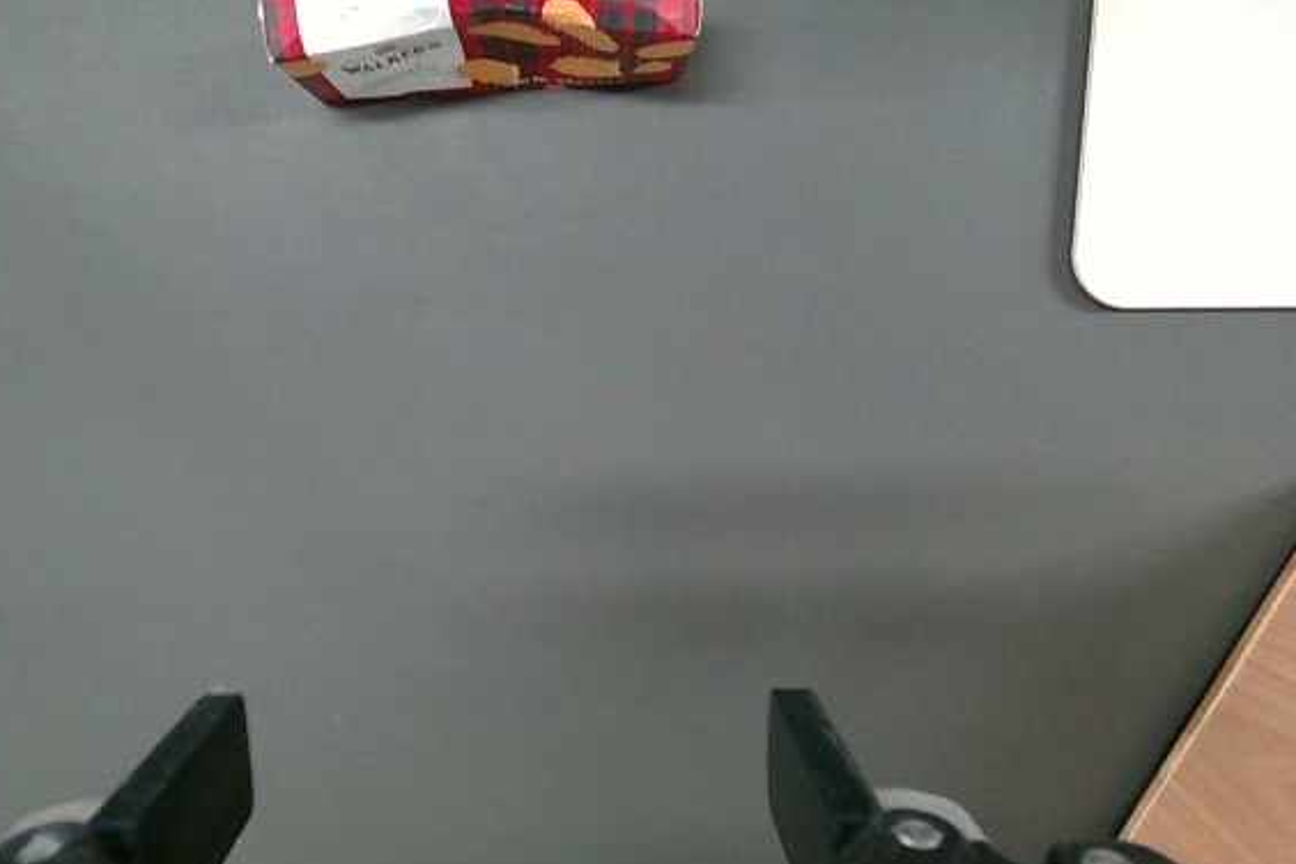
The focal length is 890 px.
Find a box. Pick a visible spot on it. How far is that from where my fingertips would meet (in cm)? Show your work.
Where the fingertips would meet: at (500, 699), depth ≈ 16.3 cm
Box: at (481, 26), depth ≈ 43.0 cm
Forward = object depth − fingertip depth = 43.0 − 16.3 = 26.7 cm
Right of the fingertips ≈ -2.9 cm
Down from the fingertips ≈ -24.0 cm
Distance = √(forward² + right² + down²) = √(26.7² + (-2.9)² + (-24.0)²) = 36.0 cm
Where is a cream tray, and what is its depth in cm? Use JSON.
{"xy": [1182, 79], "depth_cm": 52.3}
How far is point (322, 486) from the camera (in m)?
0.56
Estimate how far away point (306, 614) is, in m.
0.58
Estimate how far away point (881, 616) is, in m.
0.58
